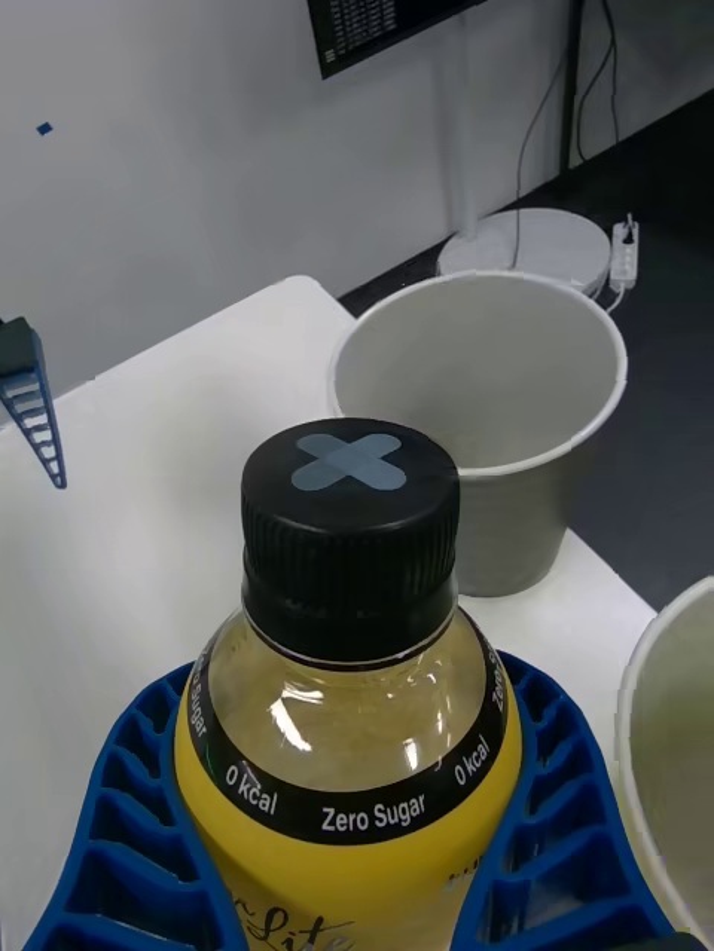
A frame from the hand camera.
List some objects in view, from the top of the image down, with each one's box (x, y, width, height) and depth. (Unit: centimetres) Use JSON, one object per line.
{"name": "black monitor", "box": [308, 0, 177, 77], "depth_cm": 123.3}
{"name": "white round base", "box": [439, 208, 172, 88], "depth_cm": 197.2}
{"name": "white power strip", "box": [610, 215, 30, 78], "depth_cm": 190.7}
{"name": "grey bucket", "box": [329, 272, 299, 324], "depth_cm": 53.0}

